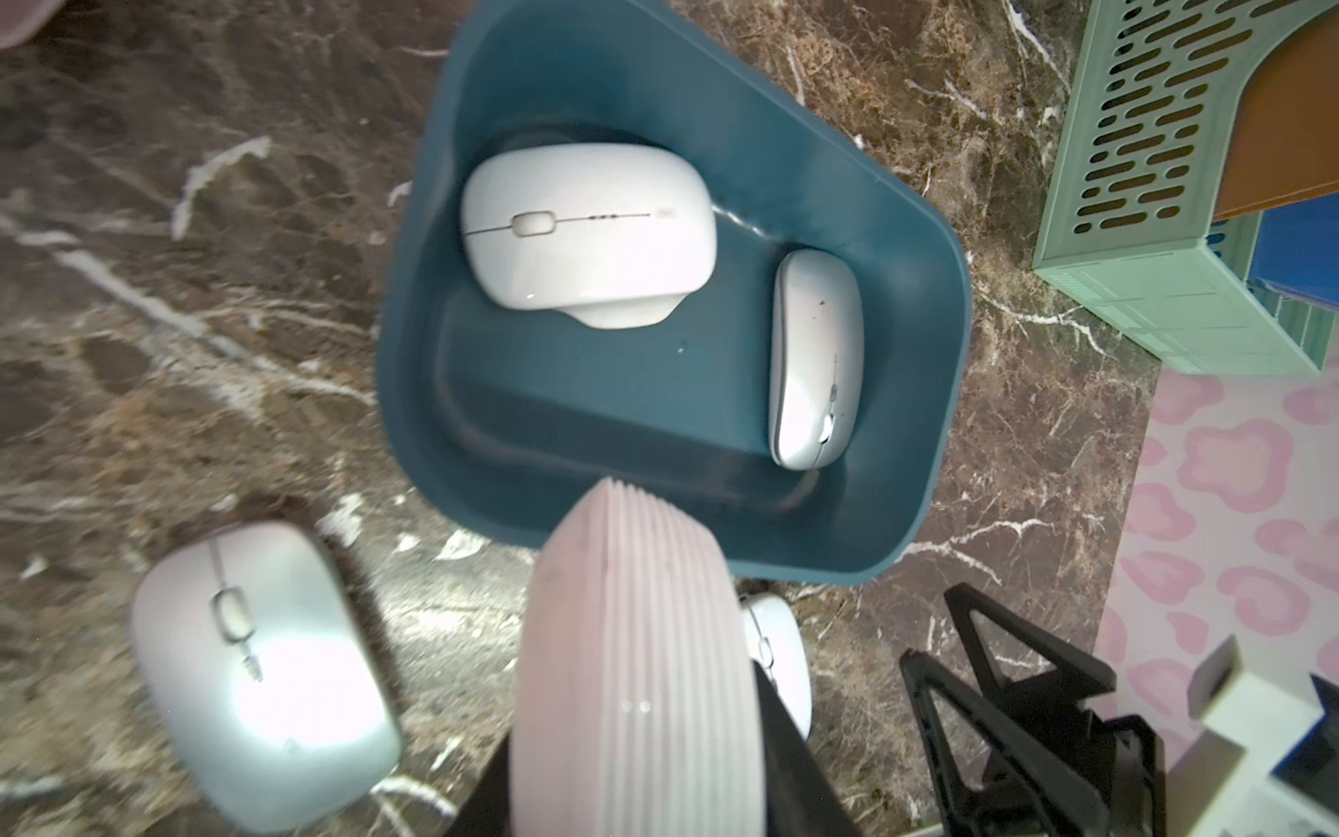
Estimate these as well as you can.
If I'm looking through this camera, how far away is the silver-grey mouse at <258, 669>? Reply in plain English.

The distance between the lens and the silver-grey mouse at <258, 669> is 15.5 centimeters.

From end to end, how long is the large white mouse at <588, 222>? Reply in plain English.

The overall length of the large white mouse at <588, 222> works out to 10.5 centimeters.

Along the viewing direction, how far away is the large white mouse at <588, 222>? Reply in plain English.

The range from the camera to the large white mouse at <588, 222> is 18.0 centimeters.

